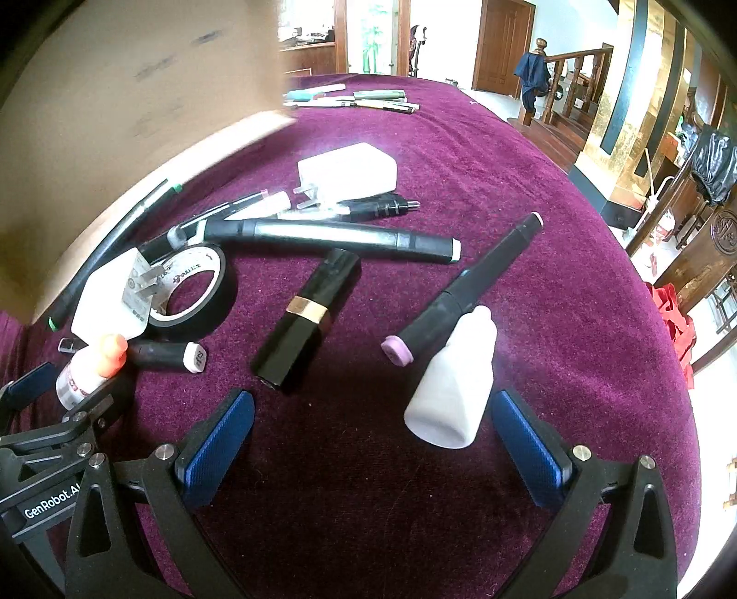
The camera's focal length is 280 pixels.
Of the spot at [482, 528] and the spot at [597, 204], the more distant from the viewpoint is the spot at [597, 204].
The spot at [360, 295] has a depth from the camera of 0.144 meters.
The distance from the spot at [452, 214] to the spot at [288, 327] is 0.136 meters.
